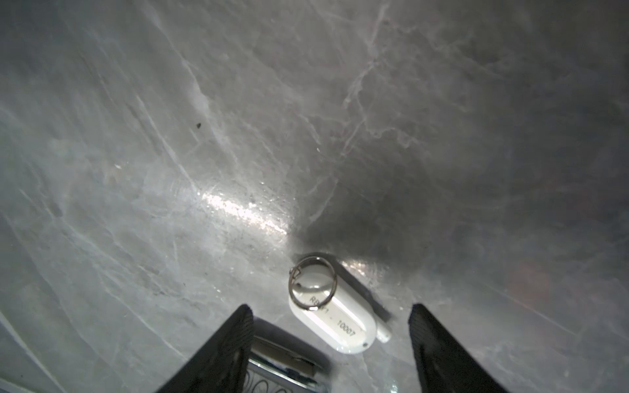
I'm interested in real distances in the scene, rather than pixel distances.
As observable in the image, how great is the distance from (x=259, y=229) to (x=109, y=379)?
0.531 feet

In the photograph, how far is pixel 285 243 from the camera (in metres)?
0.125

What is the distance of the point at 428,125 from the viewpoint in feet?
0.348

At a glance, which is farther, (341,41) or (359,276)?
(359,276)

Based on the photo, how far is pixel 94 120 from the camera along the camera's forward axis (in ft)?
0.390

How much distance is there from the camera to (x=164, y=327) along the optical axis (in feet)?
0.474

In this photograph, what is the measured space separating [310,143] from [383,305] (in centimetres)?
9.5

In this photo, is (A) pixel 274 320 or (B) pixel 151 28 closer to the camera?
(B) pixel 151 28

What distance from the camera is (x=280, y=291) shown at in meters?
0.132

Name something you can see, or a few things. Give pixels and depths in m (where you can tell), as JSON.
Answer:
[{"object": "loose steel ring", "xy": [312, 282]}, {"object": "white oval plastic car key", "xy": [340, 323], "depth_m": 0.117}]

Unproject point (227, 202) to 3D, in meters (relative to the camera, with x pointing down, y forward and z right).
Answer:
(0.005, 0.122, -0.053)

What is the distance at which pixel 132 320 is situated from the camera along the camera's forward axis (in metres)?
0.145

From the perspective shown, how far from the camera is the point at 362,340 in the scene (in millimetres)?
119

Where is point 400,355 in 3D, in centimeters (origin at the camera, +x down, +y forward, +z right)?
(9.4, 13.5, 4.7)

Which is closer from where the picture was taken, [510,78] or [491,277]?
[510,78]

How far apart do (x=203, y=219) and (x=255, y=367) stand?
0.275 feet

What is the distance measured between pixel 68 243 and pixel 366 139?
189mm

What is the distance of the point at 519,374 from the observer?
0.131 meters
